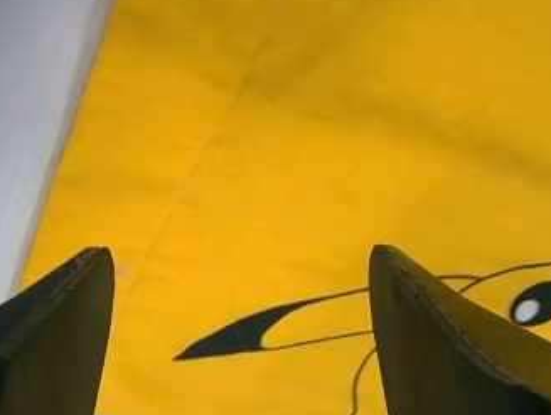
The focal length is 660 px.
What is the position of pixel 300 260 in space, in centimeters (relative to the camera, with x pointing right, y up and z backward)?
(0.9, -2.0, -25.9)

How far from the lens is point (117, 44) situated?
0.620ft

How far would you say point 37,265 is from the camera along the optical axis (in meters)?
0.241

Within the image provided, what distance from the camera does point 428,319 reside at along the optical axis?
105 mm

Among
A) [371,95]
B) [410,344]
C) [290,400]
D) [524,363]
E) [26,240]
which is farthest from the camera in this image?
[290,400]

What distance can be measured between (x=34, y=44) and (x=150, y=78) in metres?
0.035

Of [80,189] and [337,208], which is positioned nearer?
[80,189]

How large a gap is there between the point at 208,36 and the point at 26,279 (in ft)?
0.395

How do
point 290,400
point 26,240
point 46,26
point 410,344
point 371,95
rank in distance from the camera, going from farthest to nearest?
point 290,400
point 26,240
point 371,95
point 46,26
point 410,344

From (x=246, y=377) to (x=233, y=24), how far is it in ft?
0.573

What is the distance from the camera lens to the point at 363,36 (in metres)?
0.199

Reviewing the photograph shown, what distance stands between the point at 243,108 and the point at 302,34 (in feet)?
0.100

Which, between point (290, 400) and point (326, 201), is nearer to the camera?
point (326, 201)

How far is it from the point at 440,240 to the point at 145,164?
4.71 inches

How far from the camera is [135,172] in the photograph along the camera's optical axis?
0.220 meters

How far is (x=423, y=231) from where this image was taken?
25.8 cm

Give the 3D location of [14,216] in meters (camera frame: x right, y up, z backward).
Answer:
(-0.092, -0.003, -0.226)

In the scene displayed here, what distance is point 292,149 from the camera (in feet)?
0.730

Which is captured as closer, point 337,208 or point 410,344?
point 410,344

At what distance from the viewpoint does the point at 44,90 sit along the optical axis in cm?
19.5

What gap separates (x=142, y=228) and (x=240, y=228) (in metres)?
0.036

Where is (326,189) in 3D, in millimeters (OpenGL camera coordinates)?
(18, 7, -236)

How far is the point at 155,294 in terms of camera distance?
0.854ft
